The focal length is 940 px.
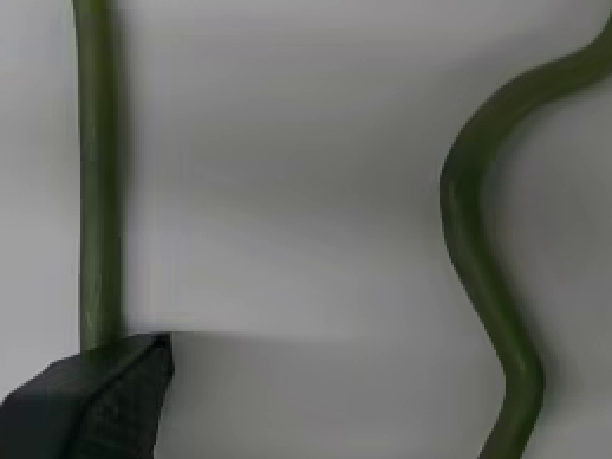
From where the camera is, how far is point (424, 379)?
3.91 inches

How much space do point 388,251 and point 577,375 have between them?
0.079ft

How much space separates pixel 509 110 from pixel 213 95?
30mm

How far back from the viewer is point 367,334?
99mm

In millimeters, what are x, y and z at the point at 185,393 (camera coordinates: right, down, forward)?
(-13, 18, 100)

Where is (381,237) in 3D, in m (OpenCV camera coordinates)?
(0.008, 0.001, 0.099)

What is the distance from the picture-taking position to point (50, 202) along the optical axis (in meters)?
0.101

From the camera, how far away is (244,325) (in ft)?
0.327

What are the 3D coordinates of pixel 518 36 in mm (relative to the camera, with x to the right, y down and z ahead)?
(22, -20, 97)

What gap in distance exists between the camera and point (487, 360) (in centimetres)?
9.9

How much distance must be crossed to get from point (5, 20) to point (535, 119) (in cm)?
5.6

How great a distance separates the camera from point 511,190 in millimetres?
98

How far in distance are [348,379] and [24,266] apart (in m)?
0.037

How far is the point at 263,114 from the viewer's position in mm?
99

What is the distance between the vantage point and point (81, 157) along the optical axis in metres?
0.099

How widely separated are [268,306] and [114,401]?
2.5 cm

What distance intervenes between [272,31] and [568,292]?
1.62 inches

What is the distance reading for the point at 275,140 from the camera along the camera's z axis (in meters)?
0.099
